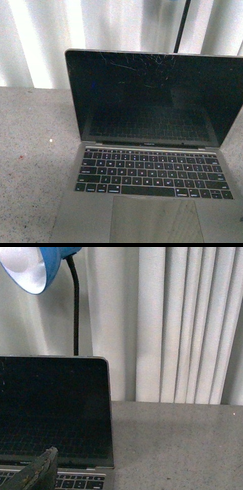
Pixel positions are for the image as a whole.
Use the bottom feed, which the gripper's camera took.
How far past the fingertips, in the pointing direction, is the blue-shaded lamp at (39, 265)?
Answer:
Approx. 327 mm.
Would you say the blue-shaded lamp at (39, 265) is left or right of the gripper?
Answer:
left
